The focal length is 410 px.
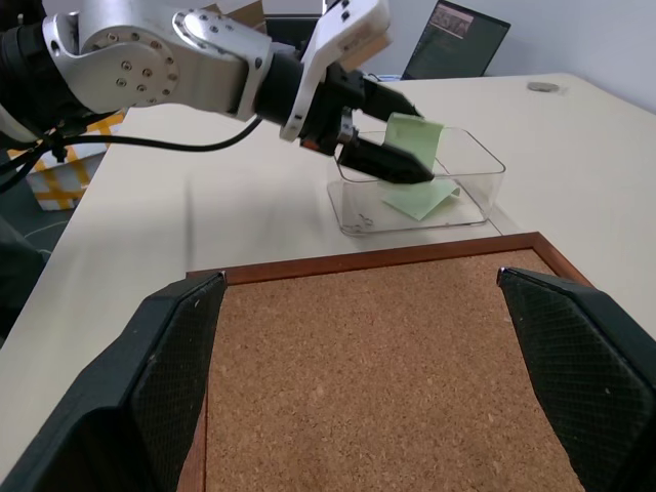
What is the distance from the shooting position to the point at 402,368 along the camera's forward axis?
0.776 feet

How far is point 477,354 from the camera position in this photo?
0.24 m

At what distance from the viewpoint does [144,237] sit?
35.9 cm

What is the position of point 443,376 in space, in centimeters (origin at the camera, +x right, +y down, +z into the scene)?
(7.0, 7.5, 23.2)

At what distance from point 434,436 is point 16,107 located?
0.31 meters

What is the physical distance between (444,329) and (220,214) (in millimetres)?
232

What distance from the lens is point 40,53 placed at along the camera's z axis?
23.0cm

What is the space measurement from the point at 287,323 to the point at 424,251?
128 millimetres

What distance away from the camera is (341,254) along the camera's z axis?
32.1cm

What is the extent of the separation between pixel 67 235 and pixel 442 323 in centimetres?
33.2

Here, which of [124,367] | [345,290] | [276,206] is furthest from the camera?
[276,206]

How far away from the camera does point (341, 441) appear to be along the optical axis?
0.20m

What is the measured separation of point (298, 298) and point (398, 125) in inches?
6.40

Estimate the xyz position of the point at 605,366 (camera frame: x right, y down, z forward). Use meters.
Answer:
(0.046, 0.019, 0.065)

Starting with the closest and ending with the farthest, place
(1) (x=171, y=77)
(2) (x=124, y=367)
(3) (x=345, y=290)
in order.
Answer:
(2) (x=124, y=367)
(1) (x=171, y=77)
(3) (x=345, y=290)

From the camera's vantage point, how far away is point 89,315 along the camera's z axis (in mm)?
285

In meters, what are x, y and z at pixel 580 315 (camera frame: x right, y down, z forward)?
(0.046, 0.012, 0.071)

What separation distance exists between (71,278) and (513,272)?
33.0cm

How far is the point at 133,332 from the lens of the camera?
0.221 ft

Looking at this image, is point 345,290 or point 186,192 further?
point 186,192

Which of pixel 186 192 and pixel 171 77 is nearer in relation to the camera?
pixel 171 77

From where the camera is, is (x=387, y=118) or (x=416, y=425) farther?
(x=387, y=118)

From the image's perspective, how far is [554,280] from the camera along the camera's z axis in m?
0.09
